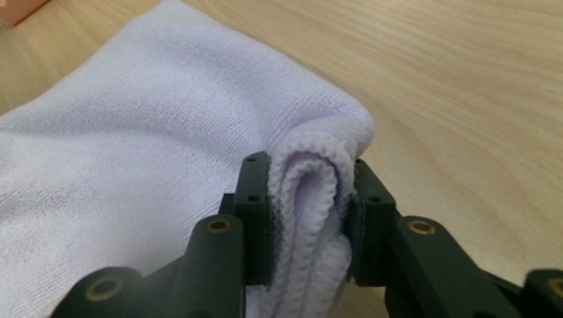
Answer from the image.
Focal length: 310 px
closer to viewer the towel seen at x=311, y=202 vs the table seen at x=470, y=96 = the towel
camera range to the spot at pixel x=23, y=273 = 3.8 in
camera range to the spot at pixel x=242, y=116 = 5.2 in
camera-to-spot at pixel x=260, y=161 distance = 3.8 in
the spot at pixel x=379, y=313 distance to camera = 4.0 in
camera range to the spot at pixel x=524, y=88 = 5.0 in
